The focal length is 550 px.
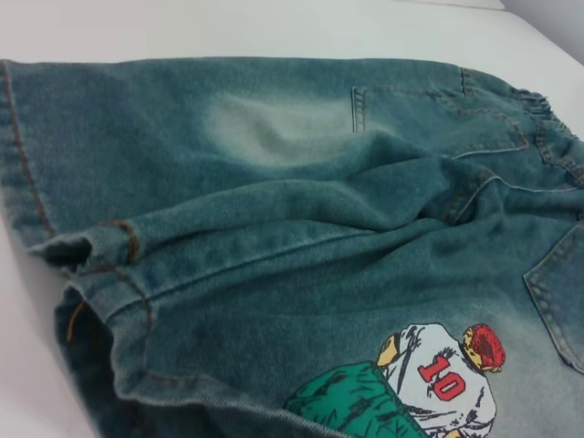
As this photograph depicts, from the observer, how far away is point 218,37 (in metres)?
0.41

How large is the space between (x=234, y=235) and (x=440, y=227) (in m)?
0.14

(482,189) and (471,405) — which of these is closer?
(471,405)

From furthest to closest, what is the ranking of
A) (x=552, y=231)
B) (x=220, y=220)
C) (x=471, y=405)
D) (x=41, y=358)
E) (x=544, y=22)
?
(x=544, y=22), (x=552, y=231), (x=471, y=405), (x=220, y=220), (x=41, y=358)

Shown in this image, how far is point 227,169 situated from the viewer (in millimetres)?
304

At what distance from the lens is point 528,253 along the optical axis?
367 mm

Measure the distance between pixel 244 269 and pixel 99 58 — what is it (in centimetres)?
17.9

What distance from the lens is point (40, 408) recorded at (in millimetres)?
189

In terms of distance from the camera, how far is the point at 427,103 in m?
0.46

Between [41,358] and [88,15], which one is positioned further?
[88,15]

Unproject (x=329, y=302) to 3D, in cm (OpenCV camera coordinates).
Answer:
(2.1, 3.9, 26.5)

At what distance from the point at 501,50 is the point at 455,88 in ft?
0.75

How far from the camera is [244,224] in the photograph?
0.791 feet

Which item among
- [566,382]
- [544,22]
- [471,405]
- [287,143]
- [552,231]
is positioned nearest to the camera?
[471,405]

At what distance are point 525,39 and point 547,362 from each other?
57.9 centimetres

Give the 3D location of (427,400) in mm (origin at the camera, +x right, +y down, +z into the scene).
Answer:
(64, 81, 253)

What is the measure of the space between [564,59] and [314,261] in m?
0.66

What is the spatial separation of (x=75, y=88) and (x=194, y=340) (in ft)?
0.54

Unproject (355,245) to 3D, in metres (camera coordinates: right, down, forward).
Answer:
(0.035, 0.012, 0.284)

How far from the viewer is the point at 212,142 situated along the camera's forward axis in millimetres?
323

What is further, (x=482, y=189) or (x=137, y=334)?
(x=482, y=189)

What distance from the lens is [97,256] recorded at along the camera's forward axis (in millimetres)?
190

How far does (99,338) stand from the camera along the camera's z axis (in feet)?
0.68
